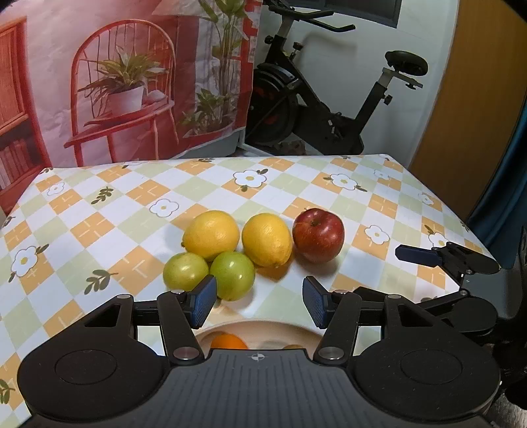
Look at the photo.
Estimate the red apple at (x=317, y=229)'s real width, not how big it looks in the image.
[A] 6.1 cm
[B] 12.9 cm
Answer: A
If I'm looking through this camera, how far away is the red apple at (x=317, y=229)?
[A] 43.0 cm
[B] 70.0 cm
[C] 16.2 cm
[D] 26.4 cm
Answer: D
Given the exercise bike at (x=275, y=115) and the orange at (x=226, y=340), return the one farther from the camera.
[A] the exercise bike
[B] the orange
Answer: A
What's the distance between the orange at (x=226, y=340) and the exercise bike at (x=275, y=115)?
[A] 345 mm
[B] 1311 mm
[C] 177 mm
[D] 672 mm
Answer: B
